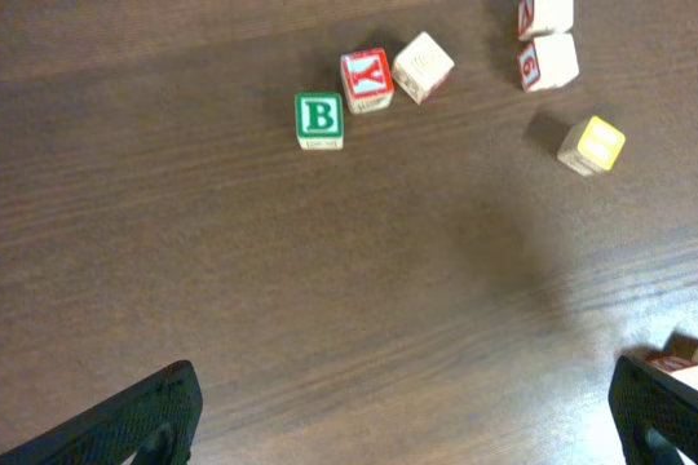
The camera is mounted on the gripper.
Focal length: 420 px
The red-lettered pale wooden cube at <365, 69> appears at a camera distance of 281 millimetres.
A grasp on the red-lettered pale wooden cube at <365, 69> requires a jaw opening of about 31 millimetres.
